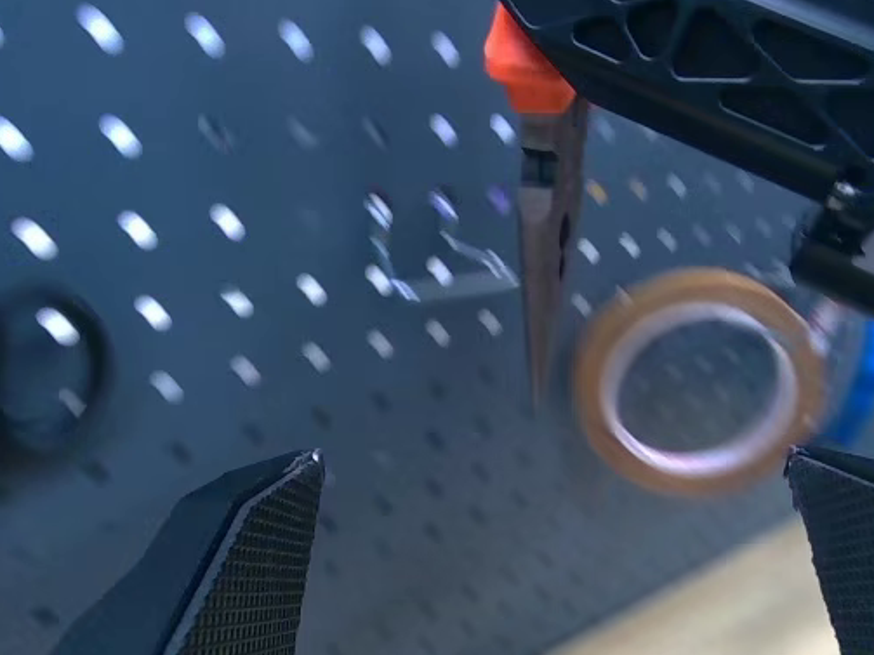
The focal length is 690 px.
If the tape located at [690, 296] stays put and the pliers located at [551, 113] is nudged sideways toward it, is the pliers located at [551, 113] nudged left or right?
Right.
From the camera's view, which way should the tape located at [690, 296] not be slid if it is meant to get closer to the pliers located at [551, 113] sideways: right or left?
Right.
Is `depth(the tape located at [690, 296]) - depth(the pliers located at [551, 113])` positive or negative?
Positive.
Would turning the camera right swing it away from or toward the pegboard located at [169, 153]?
Away from.
